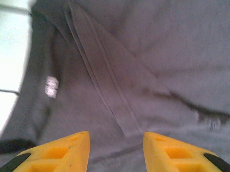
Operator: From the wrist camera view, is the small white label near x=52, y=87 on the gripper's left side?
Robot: yes
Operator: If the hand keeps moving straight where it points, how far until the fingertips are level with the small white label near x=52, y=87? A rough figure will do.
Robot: Something like 9 cm.
